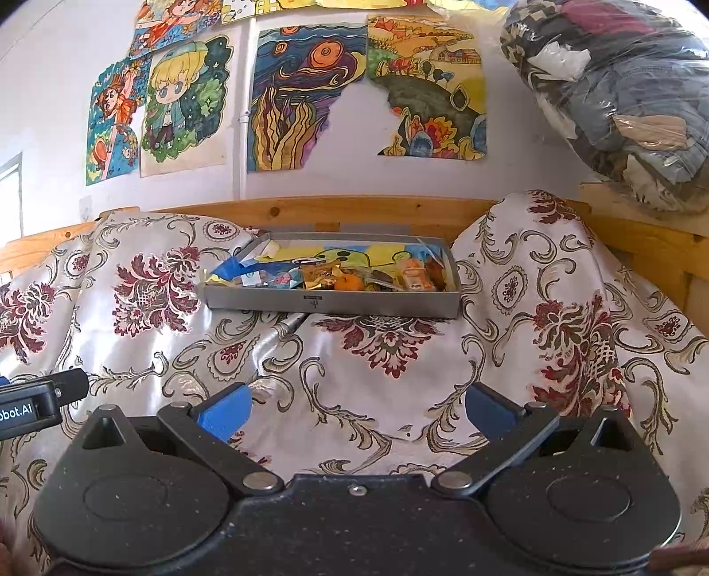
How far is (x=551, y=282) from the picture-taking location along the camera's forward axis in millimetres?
340

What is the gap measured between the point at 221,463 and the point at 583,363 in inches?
12.01

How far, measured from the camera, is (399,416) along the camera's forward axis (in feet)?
1.018

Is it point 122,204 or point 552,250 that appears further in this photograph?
point 122,204

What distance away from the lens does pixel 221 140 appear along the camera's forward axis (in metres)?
0.652

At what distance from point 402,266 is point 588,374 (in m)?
0.315

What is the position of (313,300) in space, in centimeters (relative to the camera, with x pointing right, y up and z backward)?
(-5.7, 0.7, -41.8)

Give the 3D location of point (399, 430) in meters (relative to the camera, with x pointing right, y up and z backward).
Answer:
(0.038, -0.115, -0.289)

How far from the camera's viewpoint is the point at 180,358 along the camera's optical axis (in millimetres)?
380

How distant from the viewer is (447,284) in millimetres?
402

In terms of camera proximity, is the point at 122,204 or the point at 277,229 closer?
the point at 277,229

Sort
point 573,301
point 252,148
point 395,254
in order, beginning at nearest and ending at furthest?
point 573,301
point 395,254
point 252,148

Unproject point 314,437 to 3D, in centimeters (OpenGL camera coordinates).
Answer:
(-4.1, -12.1, -28.7)

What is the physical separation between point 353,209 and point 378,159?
137mm

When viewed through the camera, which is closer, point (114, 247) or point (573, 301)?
point (573, 301)

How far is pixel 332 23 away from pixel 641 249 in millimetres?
782

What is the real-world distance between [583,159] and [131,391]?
77.2cm

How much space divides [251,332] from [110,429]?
37.0 cm

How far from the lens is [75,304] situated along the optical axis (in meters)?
0.325

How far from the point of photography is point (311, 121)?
63.7cm

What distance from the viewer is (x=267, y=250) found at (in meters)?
0.625

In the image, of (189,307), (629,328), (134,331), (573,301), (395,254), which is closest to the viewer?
(629,328)

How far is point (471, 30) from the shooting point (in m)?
0.539
